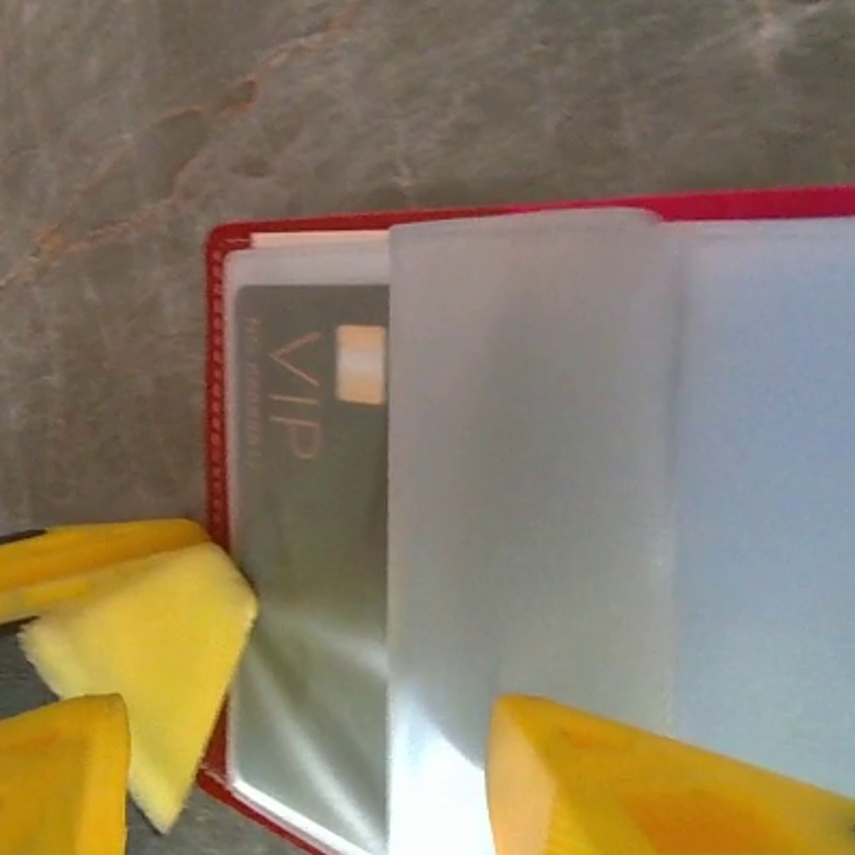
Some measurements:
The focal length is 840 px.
**how far r the fingers from the raised leaf at (537, 449)
Give it in millimetres. Digits only.**
41

